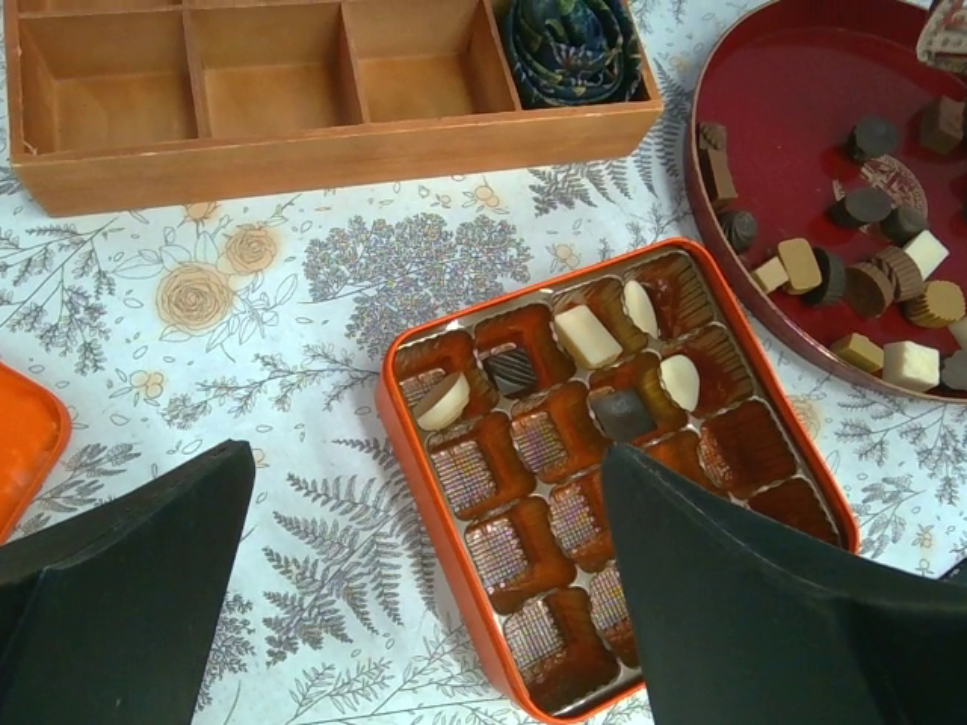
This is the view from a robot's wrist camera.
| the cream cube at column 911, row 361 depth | 38.4 cm |
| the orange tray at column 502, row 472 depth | 33.5 cm |
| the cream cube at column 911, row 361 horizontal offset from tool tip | right 28.6 cm |
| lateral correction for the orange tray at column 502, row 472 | right |
